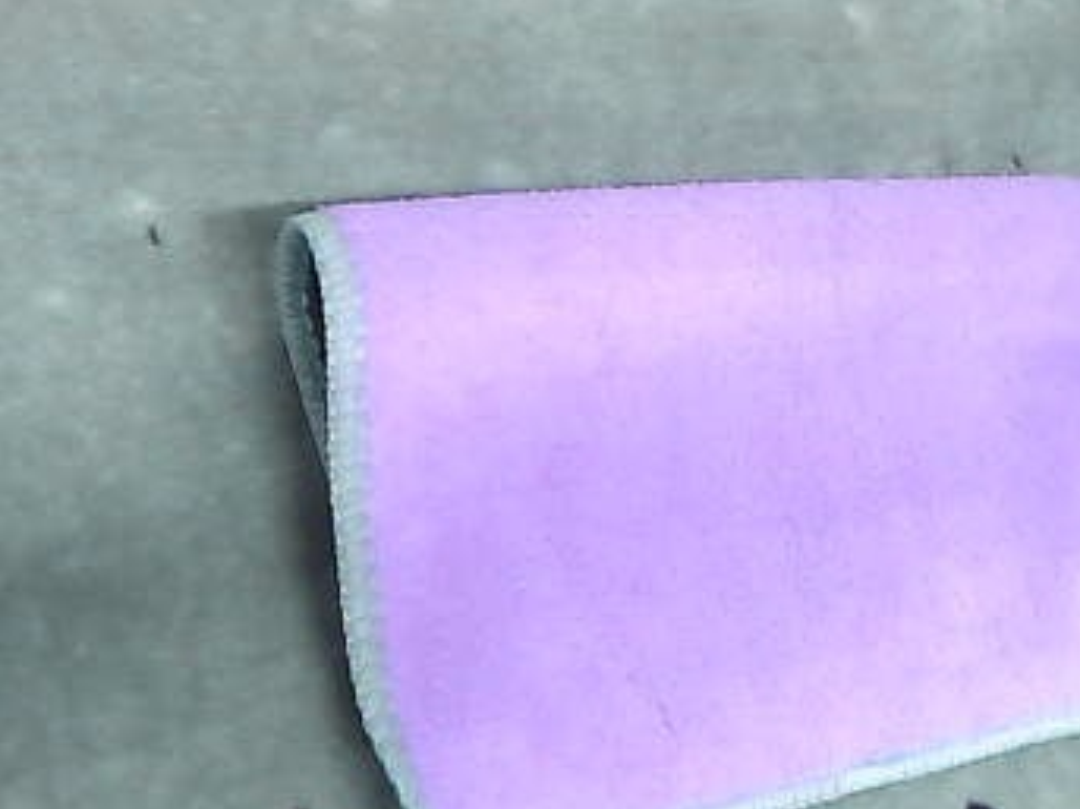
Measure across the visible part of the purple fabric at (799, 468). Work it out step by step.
Real size ≈ 12.6 cm
Opposite edges: (774, 183), (827, 785)
Apparent size = √((827 - 774)² + (785 - 183)²) = 604 px
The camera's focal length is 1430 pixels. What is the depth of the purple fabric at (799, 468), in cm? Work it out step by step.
Depth = focal length · real size / apparent size = 1430 · 12.6 / 604 = 29.8 cm
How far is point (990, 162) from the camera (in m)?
0.364
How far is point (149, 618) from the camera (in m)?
0.241
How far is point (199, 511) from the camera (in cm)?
24.9
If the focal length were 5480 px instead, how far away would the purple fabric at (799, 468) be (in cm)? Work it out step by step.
Depth = focal length · real size / apparent size = 5480 · 12.6 / 604 = 114.3 cm
